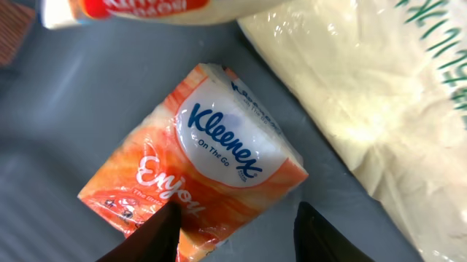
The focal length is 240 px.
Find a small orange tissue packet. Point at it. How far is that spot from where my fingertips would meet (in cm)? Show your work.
Where the fingertips would meet: pixel (231, 215), depth: about 9.5 cm
Small orange tissue packet: pixel (206, 157), depth: about 7.4 cm
Ahead = object depth - fingertip depth = 7.4 - 9.5 = -2.1 cm
Right of the fingertips: about -0.8 cm
Down from the fingertips: about -2.6 cm
Straight-line distance = sqrt(ahead^2 + right^2 + down^2) = sqrt((-2.1)^2 + (-0.8)^2 + (-2.6)^2) = 3.4 cm
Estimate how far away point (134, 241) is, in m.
0.062
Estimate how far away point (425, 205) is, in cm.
7.3
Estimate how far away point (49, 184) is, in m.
0.124
